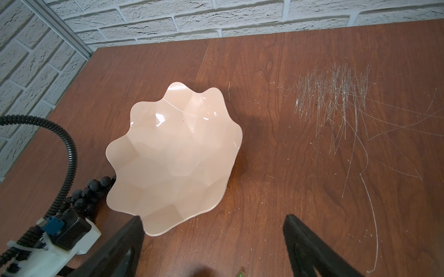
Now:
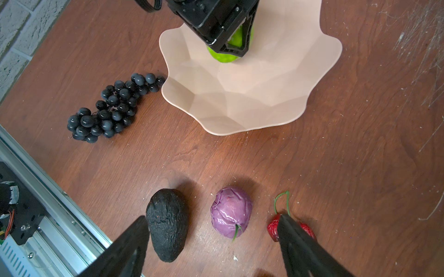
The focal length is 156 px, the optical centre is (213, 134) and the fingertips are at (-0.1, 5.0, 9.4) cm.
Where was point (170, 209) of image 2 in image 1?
out of view
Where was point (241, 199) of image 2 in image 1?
out of view
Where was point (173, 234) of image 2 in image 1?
out of view
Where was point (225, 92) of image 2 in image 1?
[173, 178]
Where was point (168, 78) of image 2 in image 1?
[116, 181]
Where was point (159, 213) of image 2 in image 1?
out of view
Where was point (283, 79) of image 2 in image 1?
[215, 157]
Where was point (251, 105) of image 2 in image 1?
[194, 185]
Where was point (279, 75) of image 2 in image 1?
[212, 154]
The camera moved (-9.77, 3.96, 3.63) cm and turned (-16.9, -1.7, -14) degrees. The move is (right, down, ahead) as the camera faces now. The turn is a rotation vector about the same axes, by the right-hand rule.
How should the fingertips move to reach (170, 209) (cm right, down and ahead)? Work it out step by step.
Match in image 1: out of view, so can't triangulate
Depth ≈ 21.1 cm
Right of the camera ≈ -5.8 cm
Down from the camera ≈ 9.5 cm
From the fingertips = (right, down, depth) - fingertips = (-5.8, 9.5, 21.1) - (-0.1, 5.0, 9.4) = (-5.7, 4.5, 11.7) cm
Between the fingers? no
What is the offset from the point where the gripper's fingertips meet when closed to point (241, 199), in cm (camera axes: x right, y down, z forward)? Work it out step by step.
Match in image 1: out of view, so can't triangulate
Depth ≈ 20.0 cm
Right of the camera ≈ 3.6 cm
Down from the camera ≈ 7.8 cm
From the fingertips = (right, down, depth) - fingertips = (3.6, 7.8, 20.0) - (-0.1, 5.0, 9.4) = (3.7, 2.8, 10.6) cm
Between the fingers? no
